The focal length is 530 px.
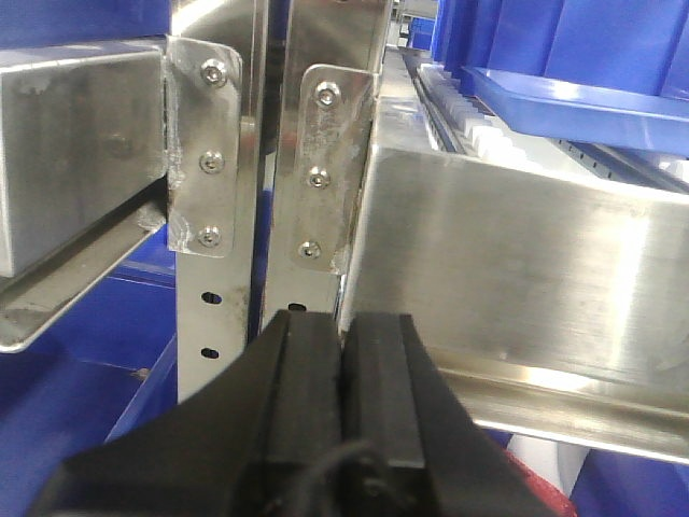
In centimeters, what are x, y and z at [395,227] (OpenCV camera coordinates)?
(2.2, -0.2, 17.9)

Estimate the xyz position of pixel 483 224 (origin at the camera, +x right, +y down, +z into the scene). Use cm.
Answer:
(5.1, -0.3, 17.7)

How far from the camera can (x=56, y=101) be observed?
7.72 inches

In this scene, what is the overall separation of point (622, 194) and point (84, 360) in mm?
884

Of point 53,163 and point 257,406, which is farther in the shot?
point 53,163

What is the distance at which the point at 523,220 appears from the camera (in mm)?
176

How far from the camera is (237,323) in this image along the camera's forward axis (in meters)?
0.341

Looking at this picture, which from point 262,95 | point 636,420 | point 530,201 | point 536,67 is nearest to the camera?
point 530,201

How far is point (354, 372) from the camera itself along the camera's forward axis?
0.092 meters

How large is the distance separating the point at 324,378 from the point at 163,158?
232mm

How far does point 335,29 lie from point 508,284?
148 mm

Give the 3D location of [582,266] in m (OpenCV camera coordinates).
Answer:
(0.085, 0.011, 0.182)

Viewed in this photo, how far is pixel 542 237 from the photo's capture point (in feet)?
0.585

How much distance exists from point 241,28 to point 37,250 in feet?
0.447

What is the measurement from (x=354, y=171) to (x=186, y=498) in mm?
244

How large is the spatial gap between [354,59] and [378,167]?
11.1 cm

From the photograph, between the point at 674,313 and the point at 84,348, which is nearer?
the point at 674,313

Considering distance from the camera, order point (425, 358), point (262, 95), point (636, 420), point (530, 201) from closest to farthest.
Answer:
point (425, 358) < point (530, 201) < point (636, 420) < point (262, 95)

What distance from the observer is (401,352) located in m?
0.098

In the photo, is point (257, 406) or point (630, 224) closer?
point (257, 406)

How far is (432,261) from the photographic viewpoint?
183 millimetres

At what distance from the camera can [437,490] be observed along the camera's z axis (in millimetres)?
62

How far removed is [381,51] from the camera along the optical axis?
0.863ft
